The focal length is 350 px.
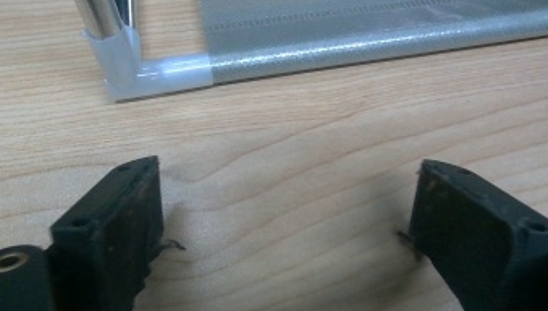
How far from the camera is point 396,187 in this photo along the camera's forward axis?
0.111 m

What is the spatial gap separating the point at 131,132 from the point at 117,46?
0.028 metres

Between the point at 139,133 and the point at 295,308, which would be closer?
the point at 295,308

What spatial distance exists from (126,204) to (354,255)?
6.3 centimetres

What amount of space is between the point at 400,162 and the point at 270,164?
42 millimetres

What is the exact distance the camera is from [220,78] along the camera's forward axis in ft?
0.413

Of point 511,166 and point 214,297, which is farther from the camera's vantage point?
point 511,166

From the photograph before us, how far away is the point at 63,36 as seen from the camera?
0.453 ft

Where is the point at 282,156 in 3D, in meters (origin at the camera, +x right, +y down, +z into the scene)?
(0.002, 0.000, 0.115)

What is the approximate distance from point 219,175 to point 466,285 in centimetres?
7.1

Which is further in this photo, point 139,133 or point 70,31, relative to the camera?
point 70,31

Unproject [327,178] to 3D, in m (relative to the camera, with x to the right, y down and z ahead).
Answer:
(0.017, 0.007, 0.111)

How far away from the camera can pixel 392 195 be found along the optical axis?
0.110 meters

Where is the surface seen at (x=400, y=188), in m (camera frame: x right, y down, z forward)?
(0.039, 0.010, 0.111)

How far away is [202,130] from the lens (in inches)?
4.66

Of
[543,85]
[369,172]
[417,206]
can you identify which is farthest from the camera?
[543,85]

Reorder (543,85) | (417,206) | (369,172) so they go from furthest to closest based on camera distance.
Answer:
(543,85) > (369,172) > (417,206)

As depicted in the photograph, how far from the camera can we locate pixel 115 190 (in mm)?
71

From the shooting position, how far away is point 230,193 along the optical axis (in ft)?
0.351

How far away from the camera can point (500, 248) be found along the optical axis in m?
0.065

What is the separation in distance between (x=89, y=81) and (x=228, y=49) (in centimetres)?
5.3

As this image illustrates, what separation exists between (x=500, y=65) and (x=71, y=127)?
6.25 inches

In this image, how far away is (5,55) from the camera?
0.132 metres
